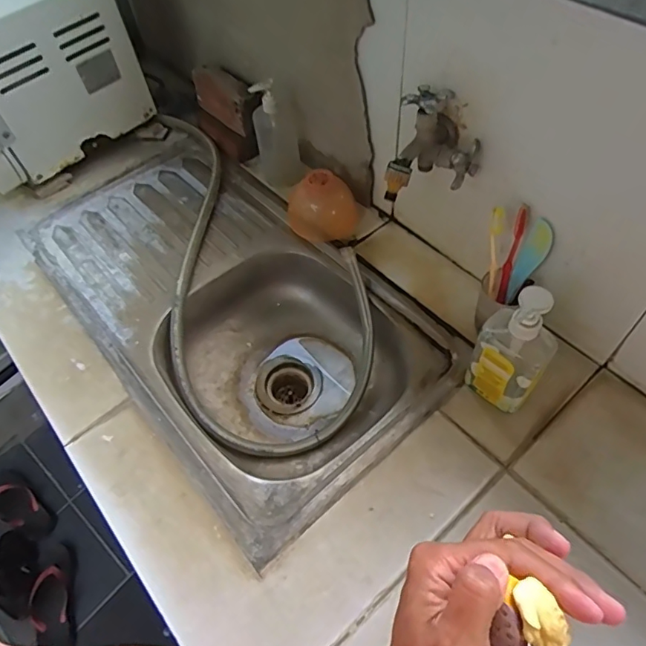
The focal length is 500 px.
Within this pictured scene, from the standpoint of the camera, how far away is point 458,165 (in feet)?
2.020

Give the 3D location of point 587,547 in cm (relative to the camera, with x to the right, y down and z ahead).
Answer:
(28.8, 24.4, 54.7)

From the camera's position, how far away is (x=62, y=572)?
52.82 inches

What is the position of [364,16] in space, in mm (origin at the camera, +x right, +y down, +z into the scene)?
(53, -396, 650)

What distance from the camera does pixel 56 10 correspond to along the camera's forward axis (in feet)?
2.565

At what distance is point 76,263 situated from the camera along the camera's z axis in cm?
84.7

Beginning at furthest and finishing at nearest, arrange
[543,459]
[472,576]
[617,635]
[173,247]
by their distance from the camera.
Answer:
[173,247] > [543,459] > [617,635] > [472,576]

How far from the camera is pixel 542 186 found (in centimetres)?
59.3

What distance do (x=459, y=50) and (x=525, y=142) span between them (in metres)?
0.129

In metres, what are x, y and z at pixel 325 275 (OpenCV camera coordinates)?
(0.004, -0.082, 0.865)

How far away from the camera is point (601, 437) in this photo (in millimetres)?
628

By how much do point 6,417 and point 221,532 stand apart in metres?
1.299

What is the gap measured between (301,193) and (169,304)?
0.913 ft

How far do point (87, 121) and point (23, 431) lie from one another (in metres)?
1.098

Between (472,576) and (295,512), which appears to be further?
(295,512)

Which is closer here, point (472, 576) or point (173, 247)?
point (472, 576)

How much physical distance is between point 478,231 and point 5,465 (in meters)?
1.610

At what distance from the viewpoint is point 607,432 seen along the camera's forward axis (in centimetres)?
63.1

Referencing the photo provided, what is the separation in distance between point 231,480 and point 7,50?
0.725m

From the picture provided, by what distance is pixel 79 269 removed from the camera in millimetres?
840

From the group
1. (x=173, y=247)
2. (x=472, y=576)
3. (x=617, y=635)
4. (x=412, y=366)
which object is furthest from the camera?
(x=173, y=247)

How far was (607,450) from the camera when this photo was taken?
62.0cm

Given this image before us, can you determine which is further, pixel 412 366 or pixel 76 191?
pixel 76 191
